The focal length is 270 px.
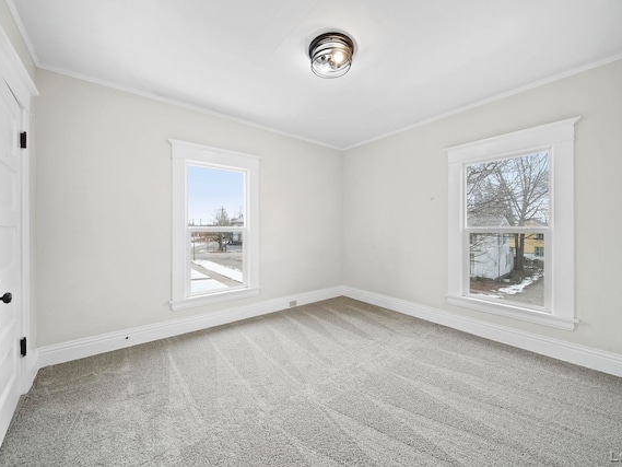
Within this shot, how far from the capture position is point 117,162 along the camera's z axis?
8.62 ft

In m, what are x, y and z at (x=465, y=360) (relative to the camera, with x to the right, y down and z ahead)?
(1.40, 1.16, 2.47)

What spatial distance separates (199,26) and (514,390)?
347 centimetres

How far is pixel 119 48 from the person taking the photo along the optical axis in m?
2.10

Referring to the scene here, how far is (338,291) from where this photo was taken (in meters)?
4.64

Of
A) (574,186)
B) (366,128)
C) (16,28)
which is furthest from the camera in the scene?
(366,128)

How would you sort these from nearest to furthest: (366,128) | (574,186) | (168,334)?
(574,186) → (168,334) → (366,128)

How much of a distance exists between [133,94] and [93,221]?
1333 mm

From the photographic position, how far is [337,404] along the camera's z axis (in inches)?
73.5

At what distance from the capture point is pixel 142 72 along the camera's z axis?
241 cm

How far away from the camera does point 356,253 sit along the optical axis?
4488mm

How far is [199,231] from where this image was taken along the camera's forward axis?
10.6 ft

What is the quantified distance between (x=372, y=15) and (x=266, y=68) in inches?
38.7

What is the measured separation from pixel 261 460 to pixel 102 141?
9.56ft

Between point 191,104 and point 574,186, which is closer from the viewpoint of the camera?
point 574,186

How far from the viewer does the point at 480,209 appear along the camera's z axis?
3.13 m

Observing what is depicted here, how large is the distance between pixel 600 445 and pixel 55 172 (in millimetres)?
4278

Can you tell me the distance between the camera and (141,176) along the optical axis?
277 cm

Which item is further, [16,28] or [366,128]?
[366,128]

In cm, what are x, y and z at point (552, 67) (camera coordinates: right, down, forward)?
(210, -144, 237)

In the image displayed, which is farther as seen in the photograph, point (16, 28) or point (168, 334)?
point (168, 334)

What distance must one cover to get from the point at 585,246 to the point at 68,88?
4772 mm

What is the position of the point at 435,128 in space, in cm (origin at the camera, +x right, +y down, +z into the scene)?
(156, -131, 340)
